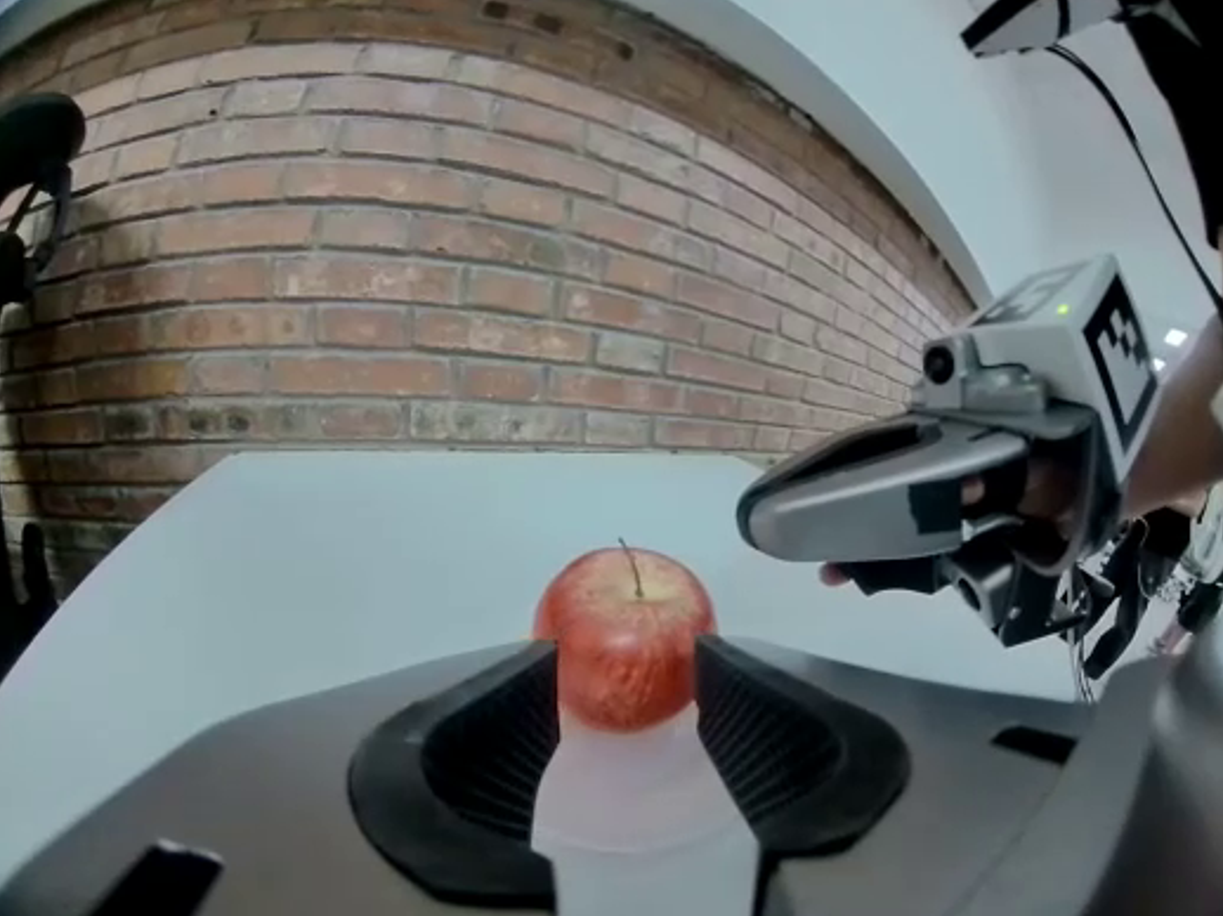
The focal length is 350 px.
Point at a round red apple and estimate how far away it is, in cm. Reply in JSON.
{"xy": [624, 617], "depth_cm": 11.9}
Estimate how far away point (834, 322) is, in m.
0.699
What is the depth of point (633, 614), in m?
0.119
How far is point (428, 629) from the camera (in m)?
0.189
